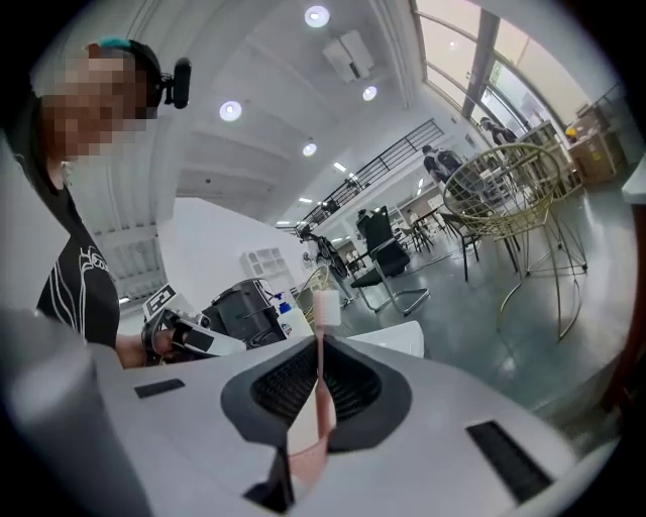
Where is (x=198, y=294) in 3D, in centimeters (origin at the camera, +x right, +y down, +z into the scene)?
(-171.1, 46.6, 173.2)

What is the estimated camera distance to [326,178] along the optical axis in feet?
20.579

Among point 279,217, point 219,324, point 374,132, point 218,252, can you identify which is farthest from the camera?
point 279,217

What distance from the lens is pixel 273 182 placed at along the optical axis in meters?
6.372

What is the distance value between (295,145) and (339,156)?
1824mm

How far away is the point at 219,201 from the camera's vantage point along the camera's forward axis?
5.315 metres

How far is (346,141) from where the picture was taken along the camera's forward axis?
198.54 inches

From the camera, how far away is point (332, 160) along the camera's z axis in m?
5.636

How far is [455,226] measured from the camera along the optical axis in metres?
1.054

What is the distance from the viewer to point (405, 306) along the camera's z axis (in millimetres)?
1330

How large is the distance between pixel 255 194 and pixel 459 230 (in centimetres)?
741.0

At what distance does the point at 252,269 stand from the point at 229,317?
1.499m

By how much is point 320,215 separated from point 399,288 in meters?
5.751

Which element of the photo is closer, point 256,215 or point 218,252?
point 218,252

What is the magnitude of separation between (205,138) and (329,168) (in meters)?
4.702

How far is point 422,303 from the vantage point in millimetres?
1234

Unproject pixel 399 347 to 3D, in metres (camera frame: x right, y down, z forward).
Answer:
(0.134, 0.153, 0.229)

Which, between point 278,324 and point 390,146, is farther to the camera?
point 390,146

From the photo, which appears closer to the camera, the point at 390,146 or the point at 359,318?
the point at 359,318

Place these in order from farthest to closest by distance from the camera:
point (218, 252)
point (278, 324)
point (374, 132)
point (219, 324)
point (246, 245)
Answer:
point (374, 132), point (246, 245), point (218, 252), point (219, 324), point (278, 324)

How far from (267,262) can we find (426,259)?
3.260 metres

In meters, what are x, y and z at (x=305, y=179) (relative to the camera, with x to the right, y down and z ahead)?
(-0.779, -3.645, 6.337)

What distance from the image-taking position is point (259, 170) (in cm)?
538.7
